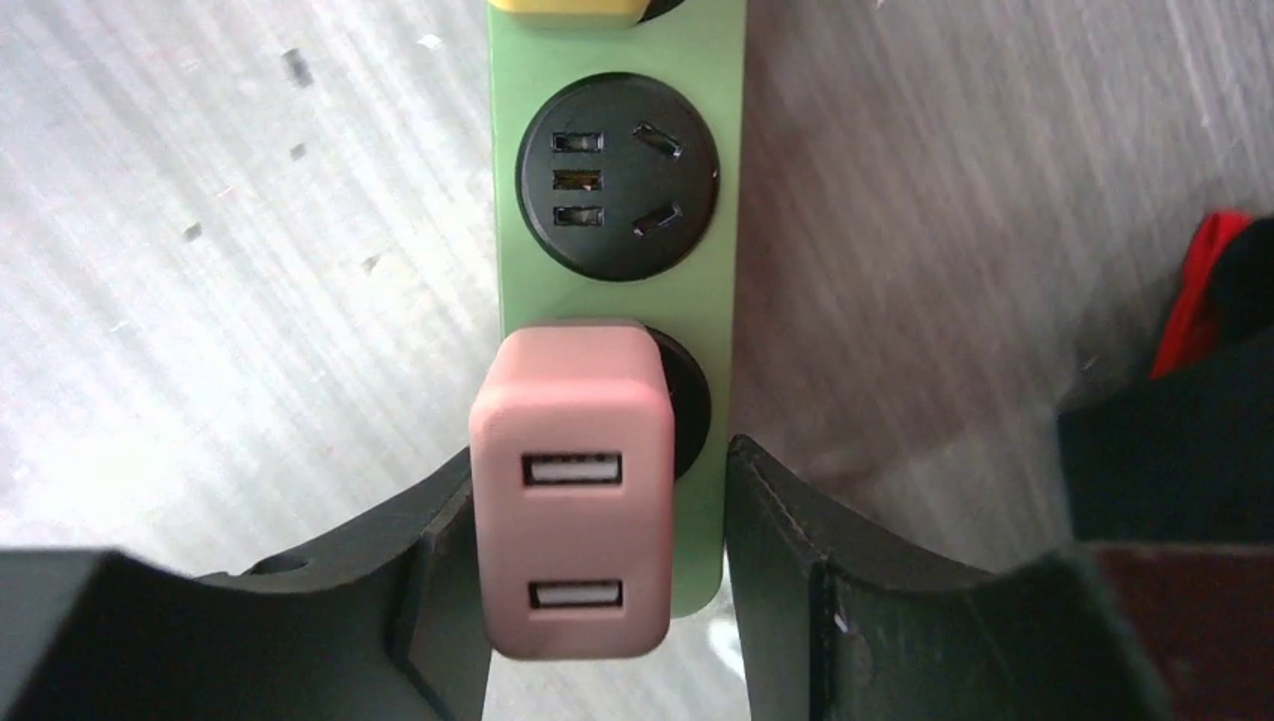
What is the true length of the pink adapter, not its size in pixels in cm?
around 5.1 centimeters
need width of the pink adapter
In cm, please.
around 2.7 centimeters
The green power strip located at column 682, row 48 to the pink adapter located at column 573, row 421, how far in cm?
around 7.0 centimeters
